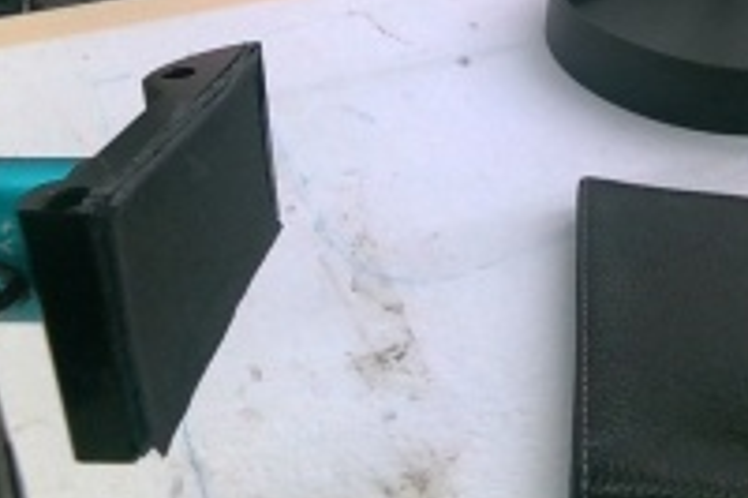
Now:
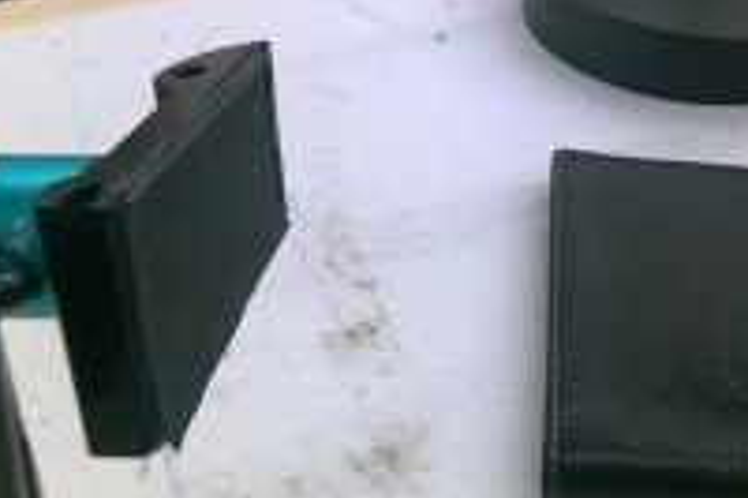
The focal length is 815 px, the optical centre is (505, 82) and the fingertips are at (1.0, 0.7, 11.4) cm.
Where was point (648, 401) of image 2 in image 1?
[677, 433]
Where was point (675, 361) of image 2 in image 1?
[703, 394]
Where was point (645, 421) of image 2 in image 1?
[674, 453]
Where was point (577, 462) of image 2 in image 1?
[608, 493]
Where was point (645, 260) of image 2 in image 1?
[671, 291]
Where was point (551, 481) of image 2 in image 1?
out of view
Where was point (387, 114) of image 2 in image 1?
[412, 136]
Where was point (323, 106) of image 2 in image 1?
[349, 127]
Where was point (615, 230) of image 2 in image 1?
[641, 259]
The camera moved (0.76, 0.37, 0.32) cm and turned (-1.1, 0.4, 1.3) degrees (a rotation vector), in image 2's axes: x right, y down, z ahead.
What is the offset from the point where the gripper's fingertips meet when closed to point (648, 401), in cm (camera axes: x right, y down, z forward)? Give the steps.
Match in image 1: (677, 433)
Lens distortion: small
Corrected for the turn = (677, 433) rotated by (1.1, -0.4, -1.3) degrees = (677, 410)
Parallax in x = 677 - 648 = 29 px
Pixels from centre = 677 - 505 = 172 px
Depth = (focal length * move right - pixels from centre * move ahead) / parallax = (815 * 0.76 - 172 * 0.32) / 29 = (619.4 - 55.04) / 29 = 564.36 / 29 = 19.5 cm
Right of the camera = (x - centre x) * depth / focal length = (648 - 505) * 19.5 / 815 = 3.4 cm
Down from the camera = (y - centre y) * depth / focal length = (401 - 82) * 19.5 / 815 = 7.6 cm
From the fingertips = (right, down, depth) - fingertips = (3.4, 7.6, 19.5) - (1.0, 0.7, 11.4) = (2.4, 6.9, 8.1) cm
If I closed now, would that point be between the fingertips? no
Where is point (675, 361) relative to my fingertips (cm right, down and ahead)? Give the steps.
Match in image 1: (703, 394)
Lens distortion: small, but the point shifts too little to triangulate reliably
Depth: about 19.5 cm
Right of the camera = (x - centre x) * depth / focal length = (675 - 505) * 19.5 / 815 = 4.1 cm
Down from the camera = (y - centre y) * depth / focal length = (361 - 82) * 19.5 / 815 = 6.7 cm
From the fingertips = (right, down, depth) - fingertips = (4.1, 6.7, 19.5) - (1.0, 0.7, 11.4) = (3.1, 6.0, 8.1) cm
If I closed now, would that point be between the fingertips? no
